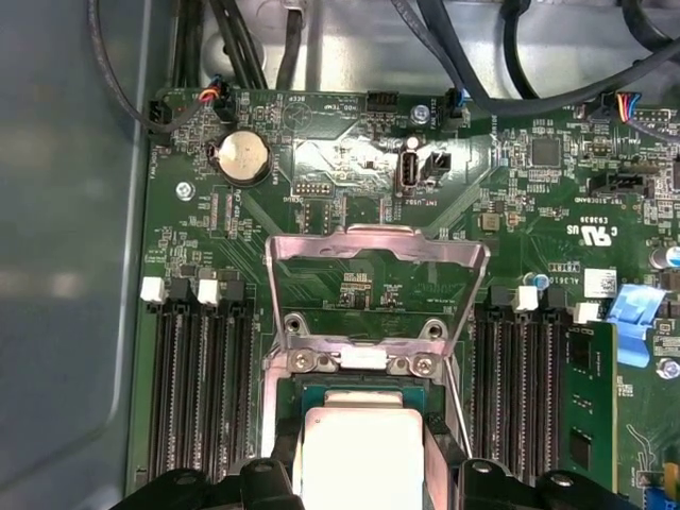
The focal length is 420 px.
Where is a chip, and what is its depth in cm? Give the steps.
Location: (546, 153)
Endpoints: (531, 152), (560, 152)
Size in the image = 560 - 531 = 29 px
Actual size ~ 1.2 cm
Distance from the camera = focal length * actual size / size in the image = 420 * 1.2 / 29 = 17.4 cm
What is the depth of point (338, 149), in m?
0.172
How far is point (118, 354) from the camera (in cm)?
15.9
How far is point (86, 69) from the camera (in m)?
0.134
